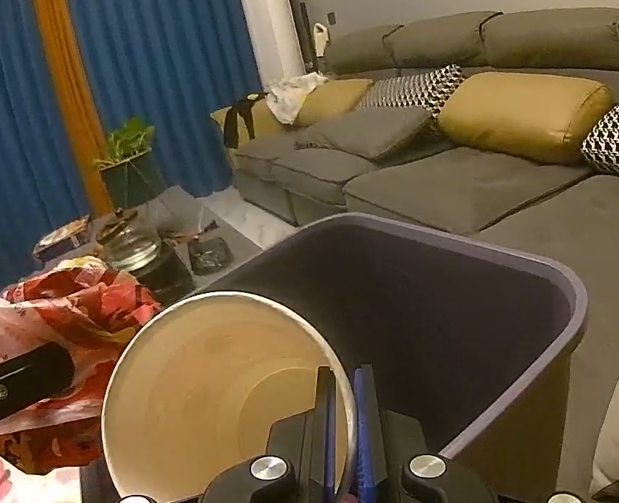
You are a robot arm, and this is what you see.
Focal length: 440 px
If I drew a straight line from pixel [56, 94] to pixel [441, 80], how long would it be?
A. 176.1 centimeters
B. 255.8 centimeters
B. 255.8 centimeters
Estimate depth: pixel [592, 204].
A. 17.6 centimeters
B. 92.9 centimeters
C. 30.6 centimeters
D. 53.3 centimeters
B. 92.9 centimeters
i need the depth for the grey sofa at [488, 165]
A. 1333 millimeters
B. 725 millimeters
A. 1333 millimeters
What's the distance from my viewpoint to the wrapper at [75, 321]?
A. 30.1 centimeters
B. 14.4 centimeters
B. 14.4 centimeters
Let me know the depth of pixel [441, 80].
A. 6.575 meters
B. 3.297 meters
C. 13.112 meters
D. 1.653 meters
D. 1.653 meters
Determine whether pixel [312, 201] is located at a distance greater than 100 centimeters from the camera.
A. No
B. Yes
B. Yes
